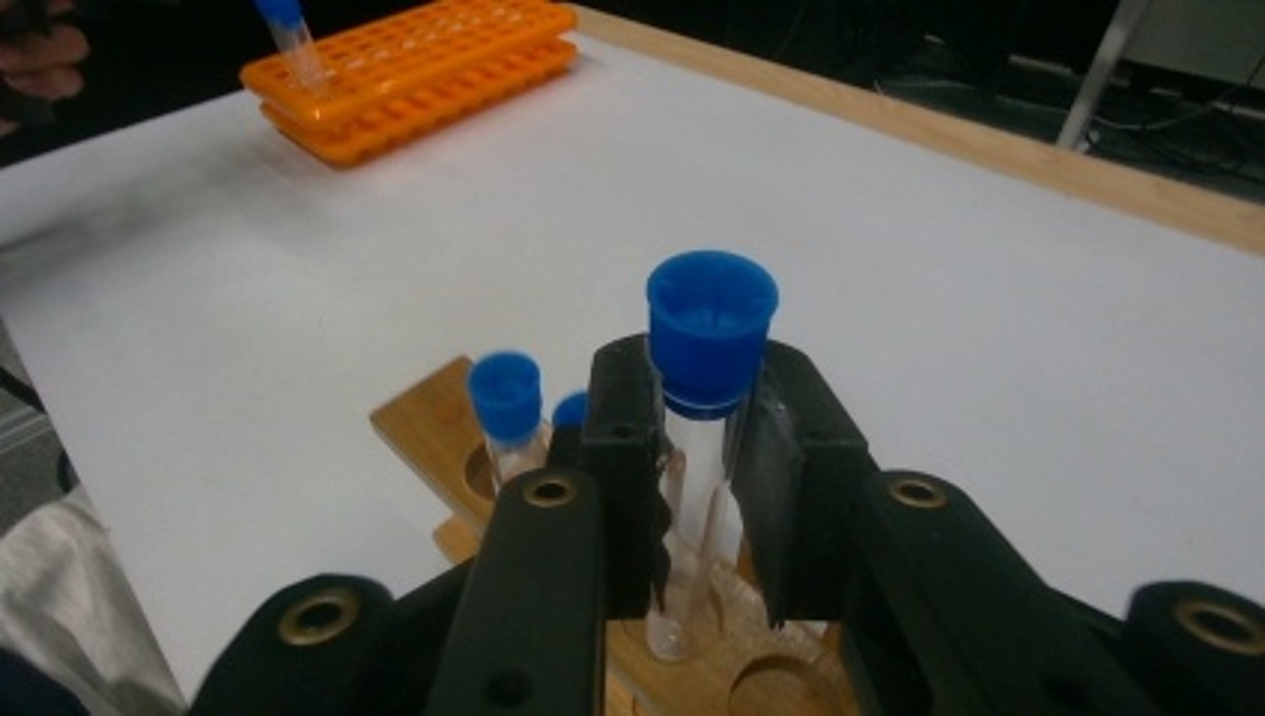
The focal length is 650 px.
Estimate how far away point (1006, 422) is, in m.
0.284
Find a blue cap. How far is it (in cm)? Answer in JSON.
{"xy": [502, 383], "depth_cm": 14.3}
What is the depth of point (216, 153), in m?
0.491
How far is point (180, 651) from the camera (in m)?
0.233
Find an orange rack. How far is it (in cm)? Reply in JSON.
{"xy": [437, 61], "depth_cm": 47.6}
